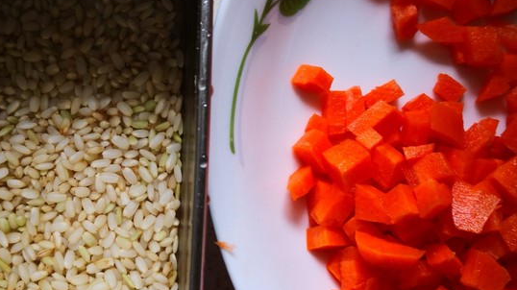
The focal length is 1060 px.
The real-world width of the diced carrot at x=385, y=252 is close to 8 millimetres.
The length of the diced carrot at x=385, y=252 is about 18 millimetres.
